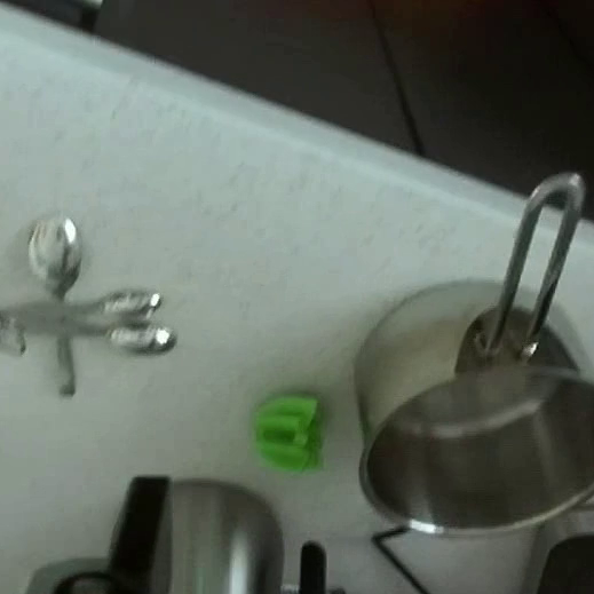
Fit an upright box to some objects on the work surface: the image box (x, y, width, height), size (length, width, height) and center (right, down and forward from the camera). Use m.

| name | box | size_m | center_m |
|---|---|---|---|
| green plastic object | [254, 395, 68, 78] | [0.048, 0.047, 0.051] | [-0.008, 0.093, 0.621] |

